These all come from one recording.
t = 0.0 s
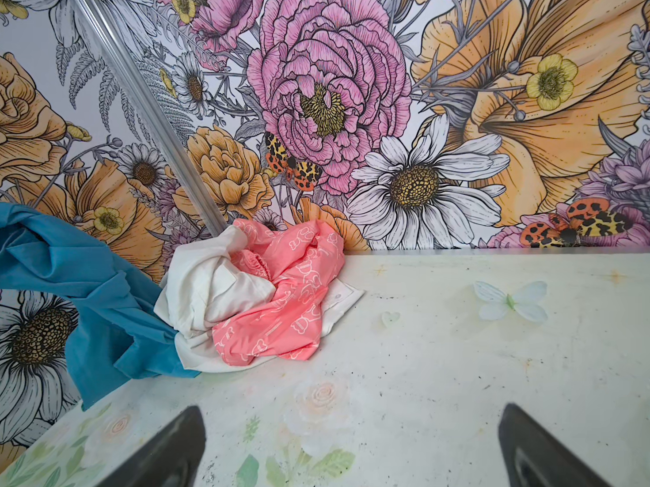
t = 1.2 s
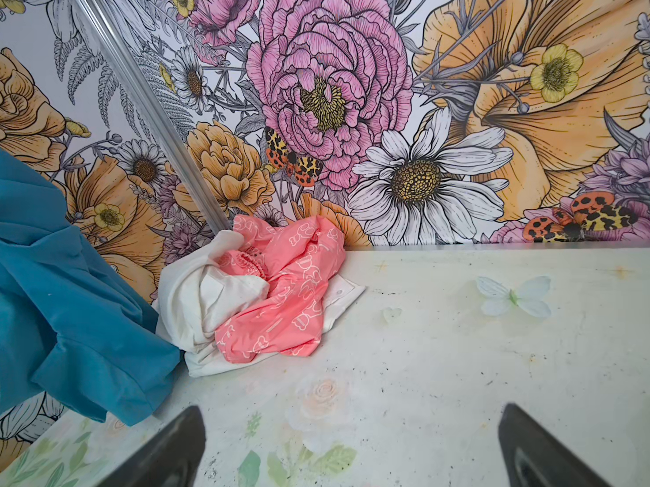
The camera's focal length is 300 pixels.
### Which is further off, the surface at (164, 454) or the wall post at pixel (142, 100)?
wall post at pixel (142, 100)

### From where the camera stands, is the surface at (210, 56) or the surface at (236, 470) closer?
surface at (236, 470)

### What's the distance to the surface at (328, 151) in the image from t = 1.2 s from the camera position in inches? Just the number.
25.3

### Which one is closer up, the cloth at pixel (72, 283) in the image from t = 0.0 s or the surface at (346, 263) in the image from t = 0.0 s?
cloth at pixel (72, 283) in the image from t = 0.0 s

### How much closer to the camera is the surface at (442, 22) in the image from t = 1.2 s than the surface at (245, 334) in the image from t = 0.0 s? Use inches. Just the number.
3.7

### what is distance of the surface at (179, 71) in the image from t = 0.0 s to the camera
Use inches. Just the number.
28.7

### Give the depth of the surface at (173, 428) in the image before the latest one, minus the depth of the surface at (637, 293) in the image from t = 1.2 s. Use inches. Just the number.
-10.5

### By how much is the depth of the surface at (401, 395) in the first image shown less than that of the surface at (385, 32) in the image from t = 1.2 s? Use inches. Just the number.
3.5

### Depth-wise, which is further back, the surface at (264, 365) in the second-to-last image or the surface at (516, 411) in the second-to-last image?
surface at (264, 365) in the second-to-last image

